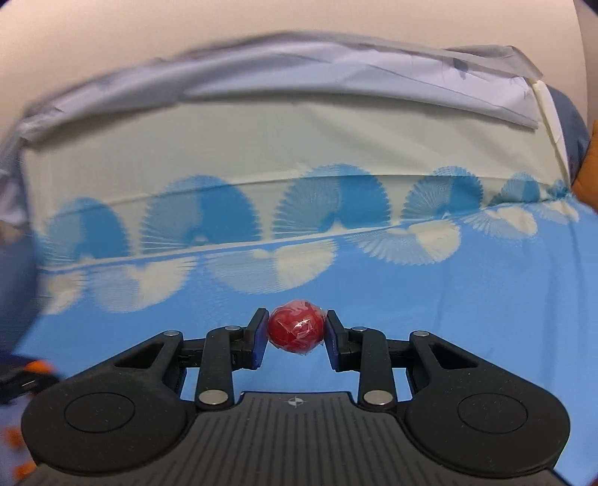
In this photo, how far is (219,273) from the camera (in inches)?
21.19

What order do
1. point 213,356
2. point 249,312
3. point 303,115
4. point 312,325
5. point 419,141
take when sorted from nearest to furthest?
1. point 213,356
2. point 312,325
3. point 249,312
4. point 303,115
5. point 419,141

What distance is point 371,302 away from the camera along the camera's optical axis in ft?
1.403

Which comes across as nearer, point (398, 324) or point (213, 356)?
point (213, 356)

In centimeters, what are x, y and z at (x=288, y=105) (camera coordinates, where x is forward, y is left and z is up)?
(51.9, 1.8, 29.8)

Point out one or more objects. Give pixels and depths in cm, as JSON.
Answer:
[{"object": "pale grey sheet", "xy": [336, 75], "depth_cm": 49.5}]

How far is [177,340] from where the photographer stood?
87 mm

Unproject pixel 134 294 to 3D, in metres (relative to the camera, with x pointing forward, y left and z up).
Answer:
(0.501, 0.335, -0.090)

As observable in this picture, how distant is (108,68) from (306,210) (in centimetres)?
68.4

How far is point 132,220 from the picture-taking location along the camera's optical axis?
21.30 inches

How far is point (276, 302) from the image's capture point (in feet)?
1.483

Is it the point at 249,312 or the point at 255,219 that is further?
the point at 255,219

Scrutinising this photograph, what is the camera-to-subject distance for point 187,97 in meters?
0.479

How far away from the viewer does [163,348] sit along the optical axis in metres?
0.080

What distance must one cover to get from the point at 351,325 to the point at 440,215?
423 mm

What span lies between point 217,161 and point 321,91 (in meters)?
0.260

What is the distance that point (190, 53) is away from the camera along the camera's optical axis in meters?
0.512

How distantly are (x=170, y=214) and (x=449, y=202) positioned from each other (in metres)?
0.666
